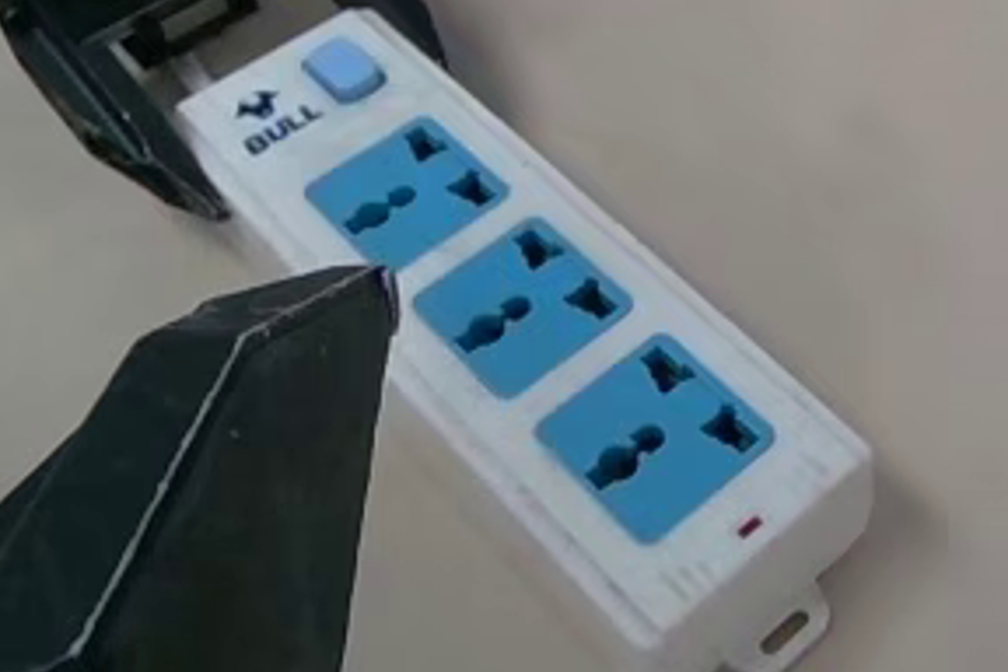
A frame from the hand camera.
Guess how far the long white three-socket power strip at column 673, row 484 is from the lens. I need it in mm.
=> 247 mm
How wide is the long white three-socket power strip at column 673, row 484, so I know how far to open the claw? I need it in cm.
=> 5.5 cm
